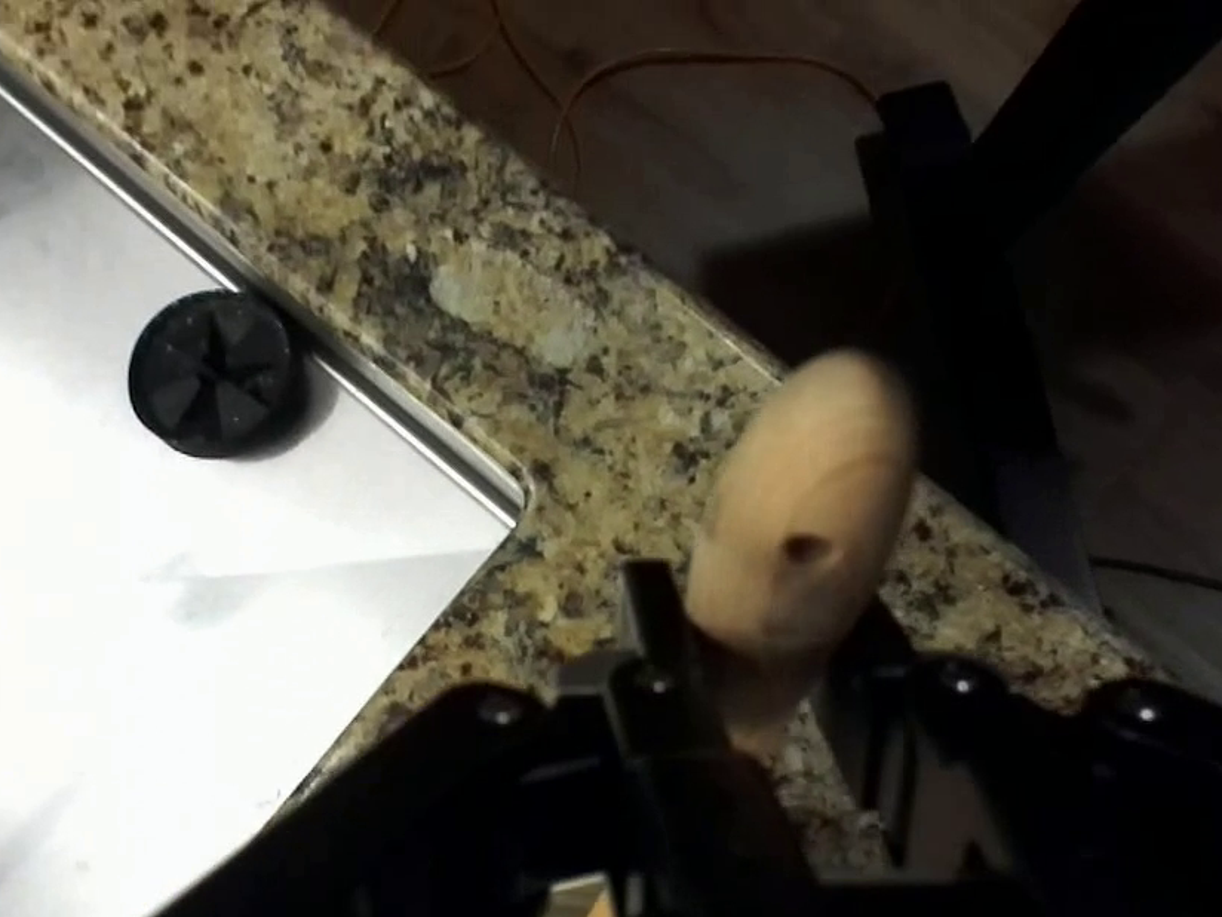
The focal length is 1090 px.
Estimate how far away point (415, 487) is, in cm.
54.7
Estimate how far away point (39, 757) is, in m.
0.542
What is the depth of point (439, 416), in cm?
39.2
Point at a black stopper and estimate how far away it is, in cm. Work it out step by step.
Location: (214, 376)
Edge pixels: (136, 415), (289, 339)
Size in the image = sqrt((289 - 136)**2 + (415 - 339)**2) = 171 px
Physical size ~ 8.2 cm
Distance = focal length * physical size / size in the image = 1090 * 8.2 / 171 = 52.3 cm
